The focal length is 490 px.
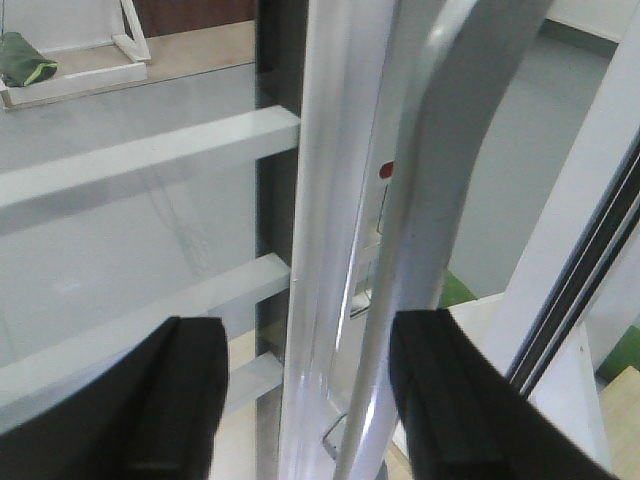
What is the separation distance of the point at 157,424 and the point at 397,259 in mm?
114

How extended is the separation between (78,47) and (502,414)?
196 mm

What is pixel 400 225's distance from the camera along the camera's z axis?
16.8cm

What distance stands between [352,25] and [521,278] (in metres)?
0.48

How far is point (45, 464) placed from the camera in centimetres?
6.1

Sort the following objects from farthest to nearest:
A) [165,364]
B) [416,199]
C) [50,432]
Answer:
[416,199]
[165,364]
[50,432]

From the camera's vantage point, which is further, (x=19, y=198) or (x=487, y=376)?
(x=19, y=198)

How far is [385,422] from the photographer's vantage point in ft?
0.92

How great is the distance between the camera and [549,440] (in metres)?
0.07

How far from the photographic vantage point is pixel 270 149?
0.706 feet

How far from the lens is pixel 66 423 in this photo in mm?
70

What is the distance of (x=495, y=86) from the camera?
13.7 centimetres

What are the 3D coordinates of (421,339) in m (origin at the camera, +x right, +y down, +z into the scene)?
(0.021, 0.023, 0.094)

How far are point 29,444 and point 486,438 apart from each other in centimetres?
6.2

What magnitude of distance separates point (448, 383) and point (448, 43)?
0.274 ft

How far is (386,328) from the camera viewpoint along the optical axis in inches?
7.97

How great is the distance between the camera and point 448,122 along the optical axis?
0.14 metres

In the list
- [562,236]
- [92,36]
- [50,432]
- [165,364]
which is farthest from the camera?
[562,236]

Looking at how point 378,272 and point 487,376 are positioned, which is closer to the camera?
point 487,376

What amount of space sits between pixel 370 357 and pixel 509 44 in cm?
15.1

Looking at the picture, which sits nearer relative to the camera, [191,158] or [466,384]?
[466,384]

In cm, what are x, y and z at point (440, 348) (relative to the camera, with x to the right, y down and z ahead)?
(2.4, 2.4, 9.1)

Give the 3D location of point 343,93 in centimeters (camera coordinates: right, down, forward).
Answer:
(1.4, -5.3, 21.1)
